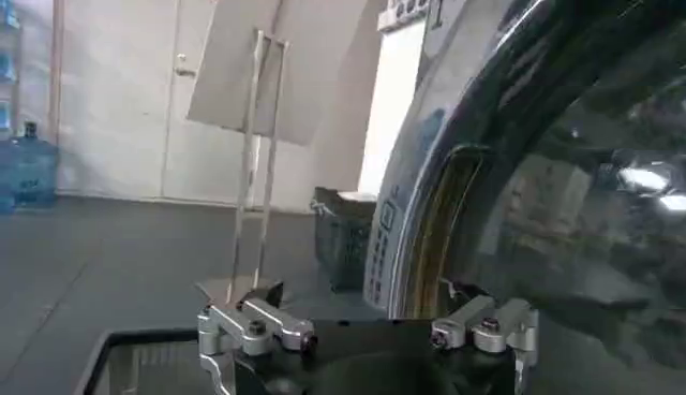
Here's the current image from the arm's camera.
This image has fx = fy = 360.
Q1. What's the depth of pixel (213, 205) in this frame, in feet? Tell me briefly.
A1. 9.4 ft.

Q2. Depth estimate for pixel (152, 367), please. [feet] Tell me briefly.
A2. Estimated at 2.1 ft.

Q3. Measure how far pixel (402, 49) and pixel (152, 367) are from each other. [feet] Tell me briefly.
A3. Close to 5.3 ft.

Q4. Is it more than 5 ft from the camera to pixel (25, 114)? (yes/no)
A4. Yes

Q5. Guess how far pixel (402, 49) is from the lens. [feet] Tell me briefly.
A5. 5.6 ft from the camera.

